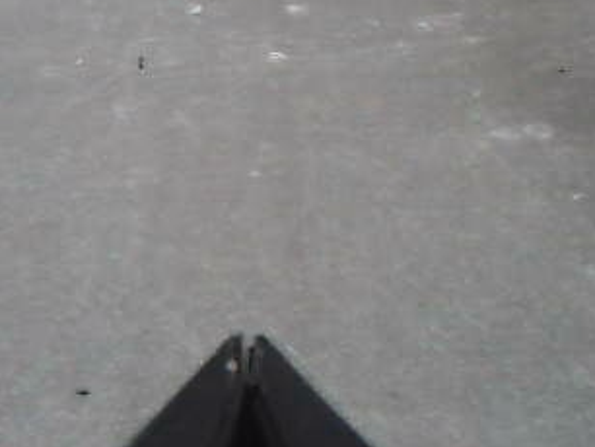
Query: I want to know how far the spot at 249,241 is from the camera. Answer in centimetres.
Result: 34.6 centimetres
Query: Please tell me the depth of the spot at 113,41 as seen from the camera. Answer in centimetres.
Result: 49.1 centimetres
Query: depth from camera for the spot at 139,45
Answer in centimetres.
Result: 49.1 centimetres
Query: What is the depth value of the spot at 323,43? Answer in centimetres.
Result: 50.3 centimetres
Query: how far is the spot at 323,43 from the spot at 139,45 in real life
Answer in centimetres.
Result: 10.5 centimetres
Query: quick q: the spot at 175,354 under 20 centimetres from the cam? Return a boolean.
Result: false
